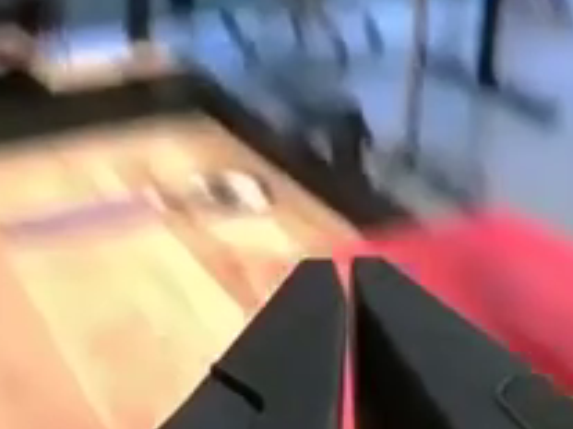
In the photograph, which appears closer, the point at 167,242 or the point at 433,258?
the point at 433,258

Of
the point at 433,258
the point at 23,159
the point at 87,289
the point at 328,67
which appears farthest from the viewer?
the point at 328,67

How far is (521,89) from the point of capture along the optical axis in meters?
3.478

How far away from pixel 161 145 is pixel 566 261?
327mm

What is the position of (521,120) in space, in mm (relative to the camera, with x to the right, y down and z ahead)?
(830, -336, 3187)

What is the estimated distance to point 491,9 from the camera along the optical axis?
11.246 feet

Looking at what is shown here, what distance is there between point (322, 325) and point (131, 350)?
1.107ft

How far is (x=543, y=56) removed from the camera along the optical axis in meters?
3.872

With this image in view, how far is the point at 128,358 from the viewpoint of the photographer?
0.406 m

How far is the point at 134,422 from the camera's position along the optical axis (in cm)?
36.8

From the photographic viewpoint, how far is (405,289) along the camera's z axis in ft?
0.310

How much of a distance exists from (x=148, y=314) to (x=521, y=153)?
8.653 feet

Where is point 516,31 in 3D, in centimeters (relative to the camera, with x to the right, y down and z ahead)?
(108.3, -86.5, 422.0)

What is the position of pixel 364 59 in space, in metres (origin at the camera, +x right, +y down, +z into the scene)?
(0.324, -0.652, 3.743)

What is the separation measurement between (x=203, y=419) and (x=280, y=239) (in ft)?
1.448

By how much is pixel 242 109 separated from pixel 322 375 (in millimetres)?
580

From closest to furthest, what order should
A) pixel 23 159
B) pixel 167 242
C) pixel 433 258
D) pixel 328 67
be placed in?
pixel 433 258
pixel 167 242
pixel 23 159
pixel 328 67

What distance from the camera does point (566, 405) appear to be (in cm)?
7.1

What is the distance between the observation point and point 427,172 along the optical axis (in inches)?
109.04

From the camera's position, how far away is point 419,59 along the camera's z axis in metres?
2.774

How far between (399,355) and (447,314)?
1.1cm

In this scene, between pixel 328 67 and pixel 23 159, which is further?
pixel 328 67

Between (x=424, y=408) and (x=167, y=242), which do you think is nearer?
(x=424, y=408)
